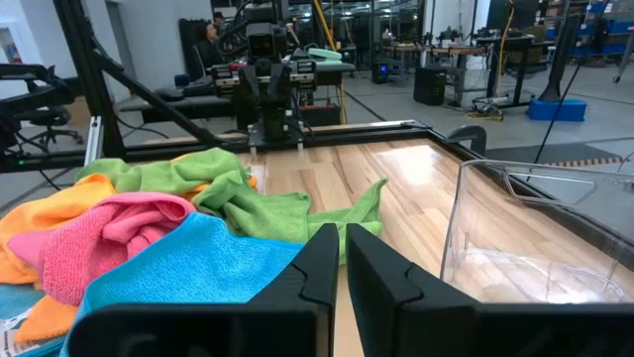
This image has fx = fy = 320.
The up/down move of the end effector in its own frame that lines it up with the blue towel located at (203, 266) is 132 mm down.
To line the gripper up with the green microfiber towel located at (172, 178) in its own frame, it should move 221 mm to the left and 108 mm down.
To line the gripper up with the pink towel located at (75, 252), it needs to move 214 mm to the left.
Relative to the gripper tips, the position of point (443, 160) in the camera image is higher.
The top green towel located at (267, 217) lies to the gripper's left.
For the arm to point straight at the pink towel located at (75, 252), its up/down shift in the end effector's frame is 97 mm down.
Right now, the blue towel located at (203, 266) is 244 mm from the gripper tips.
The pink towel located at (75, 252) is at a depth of 273 mm.
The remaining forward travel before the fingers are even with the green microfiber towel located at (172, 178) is 353 mm.
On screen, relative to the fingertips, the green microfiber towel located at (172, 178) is higher.
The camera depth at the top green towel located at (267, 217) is 373 mm.
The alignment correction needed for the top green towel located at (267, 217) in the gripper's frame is 64 mm to the left and 115 mm down.
